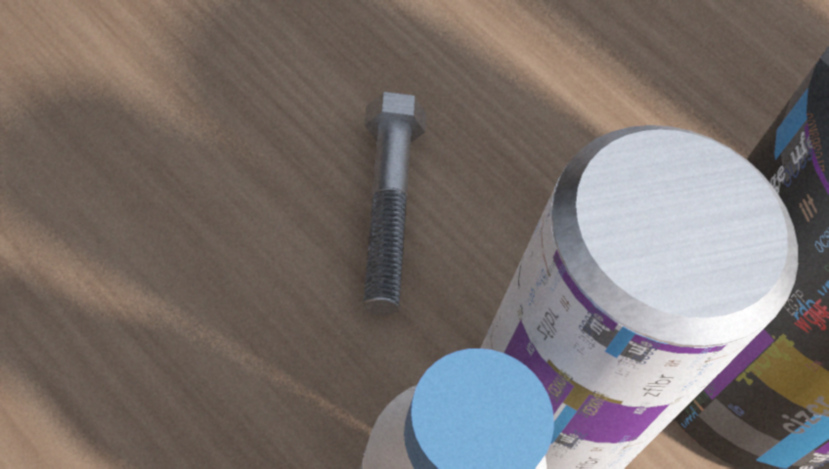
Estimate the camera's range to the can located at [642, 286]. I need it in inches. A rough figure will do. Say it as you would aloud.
eight inches

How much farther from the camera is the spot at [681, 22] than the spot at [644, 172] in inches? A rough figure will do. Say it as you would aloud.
eight inches

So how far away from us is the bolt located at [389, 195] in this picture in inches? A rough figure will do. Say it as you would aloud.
fourteen inches

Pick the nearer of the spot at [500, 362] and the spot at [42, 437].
the spot at [500, 362]

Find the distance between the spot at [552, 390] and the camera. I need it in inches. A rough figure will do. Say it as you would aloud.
ten inches

